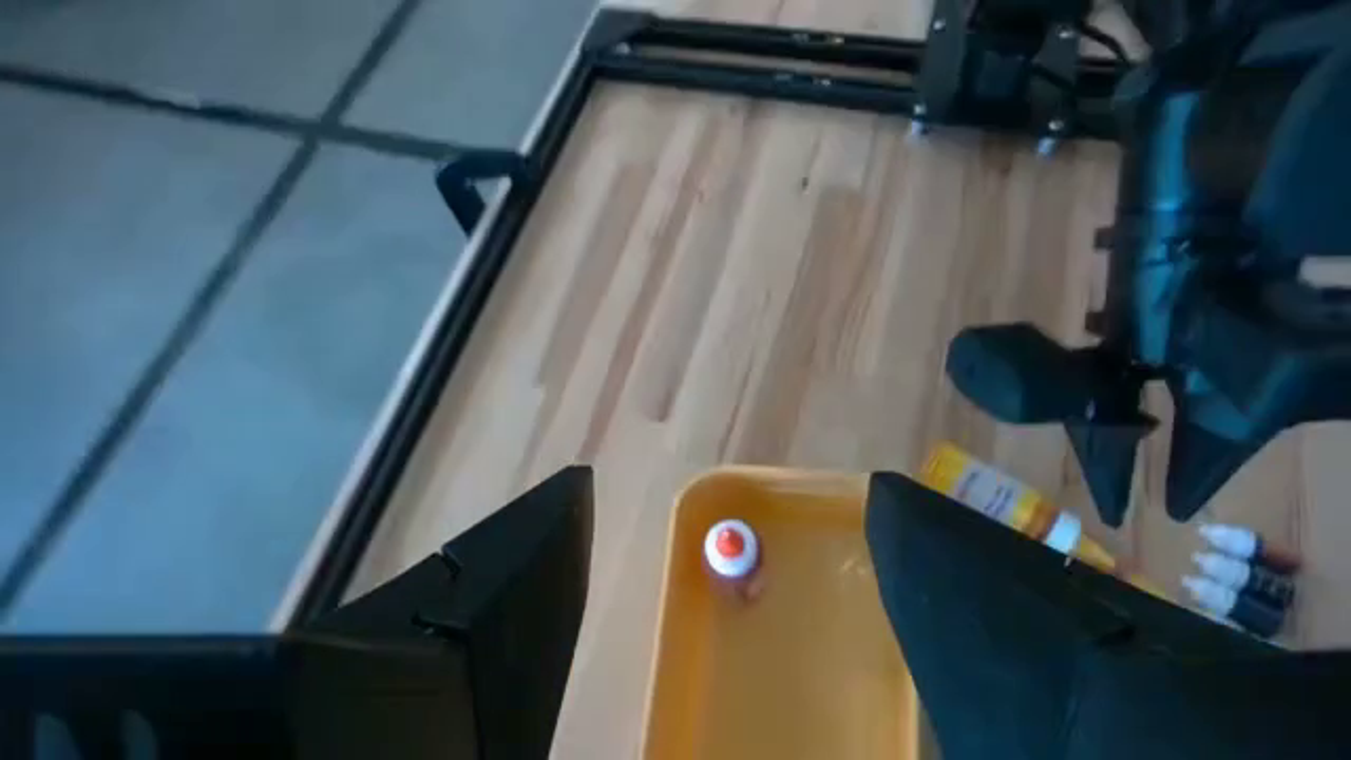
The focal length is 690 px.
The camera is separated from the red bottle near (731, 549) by 36 centimetres.
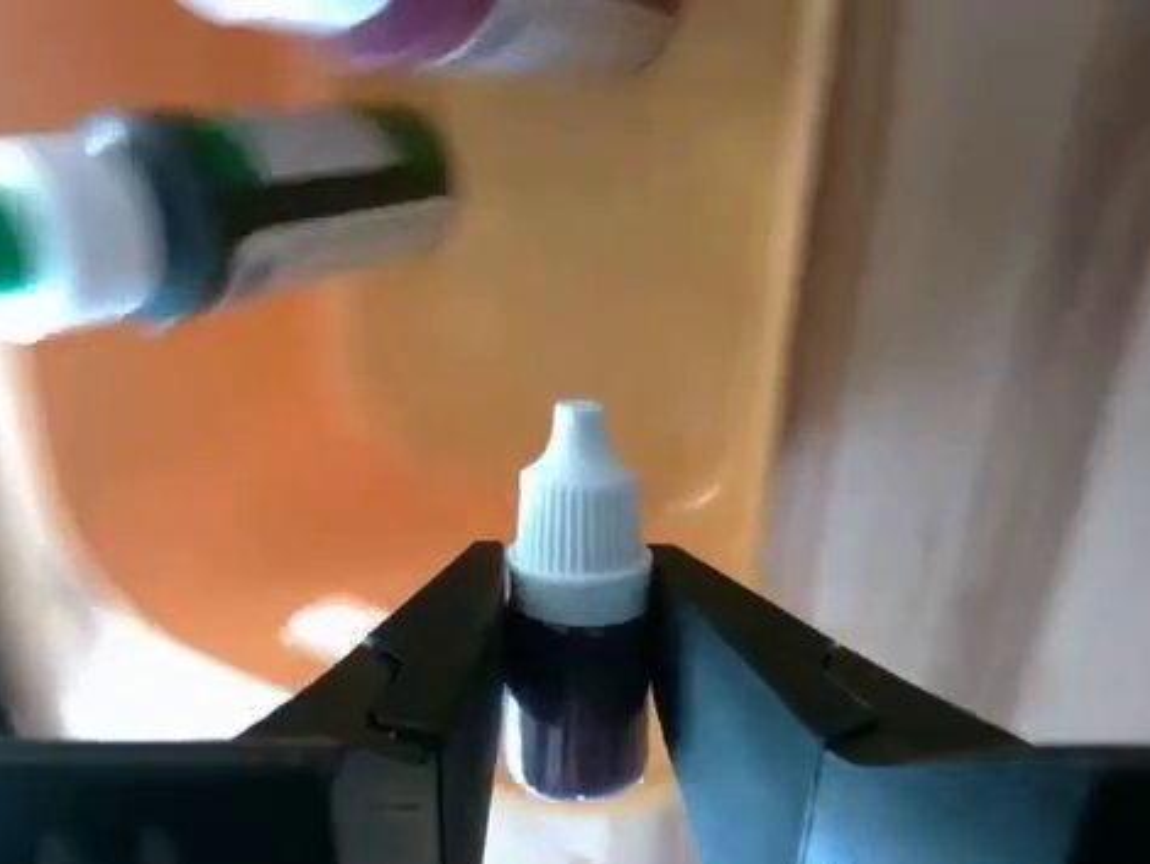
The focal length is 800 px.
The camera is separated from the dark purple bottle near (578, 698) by 9 centimetres.
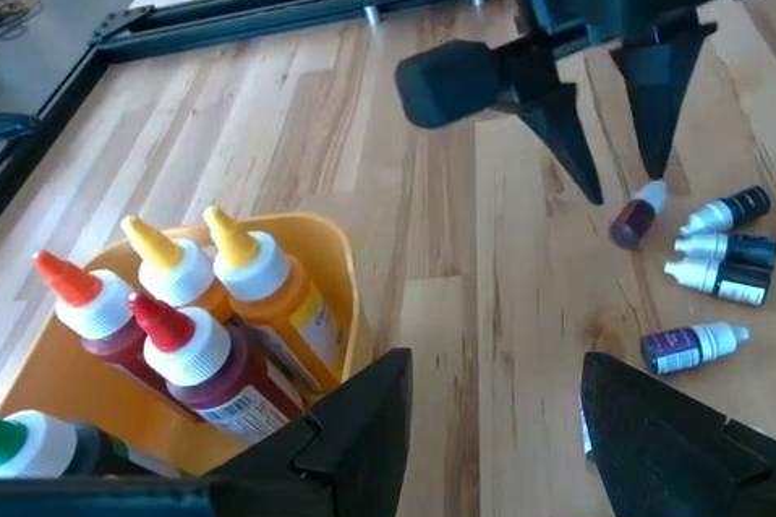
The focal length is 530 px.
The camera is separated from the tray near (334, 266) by 25 centimetres.
